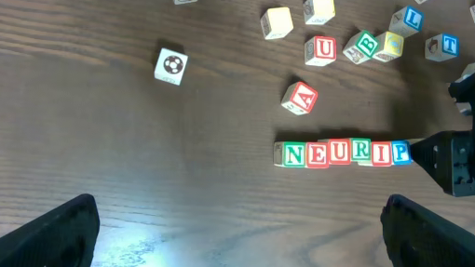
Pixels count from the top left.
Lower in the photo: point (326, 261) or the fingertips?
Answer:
Point (326, 261) is lower in the photo.
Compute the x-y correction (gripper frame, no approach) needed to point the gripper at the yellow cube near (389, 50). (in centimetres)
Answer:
The sideways and vertical offset from the gripper's axis to the yellow cube near (389, 50) is 20.8 centimetres to the right and 4.1 centimetres down.
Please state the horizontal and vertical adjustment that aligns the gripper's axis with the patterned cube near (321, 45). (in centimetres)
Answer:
You'd move 10.8 centimetres to the right and 2.8 centimetres down.
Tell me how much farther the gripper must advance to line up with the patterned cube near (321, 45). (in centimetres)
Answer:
Looks like 31.2 centimetres.
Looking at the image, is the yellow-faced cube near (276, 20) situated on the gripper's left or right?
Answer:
My answer: right.
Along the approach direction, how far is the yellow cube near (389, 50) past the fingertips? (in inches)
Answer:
It's 13.1 inches.
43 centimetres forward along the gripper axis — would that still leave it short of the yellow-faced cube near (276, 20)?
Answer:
nope
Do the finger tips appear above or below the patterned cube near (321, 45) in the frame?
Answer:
The finger tips appear below the patterned cube near (321, 45) in the frame.
